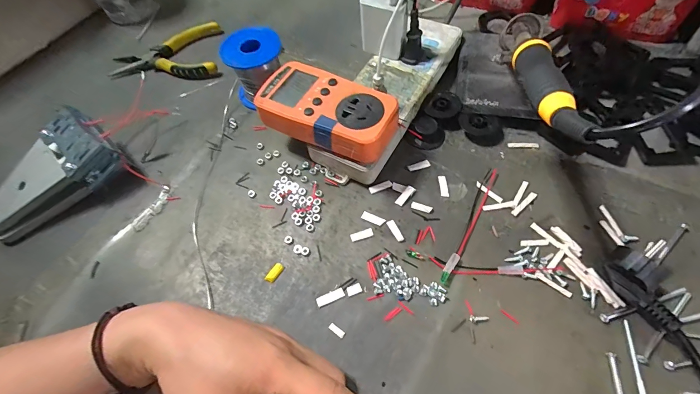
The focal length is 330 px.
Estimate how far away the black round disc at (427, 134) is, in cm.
35.3
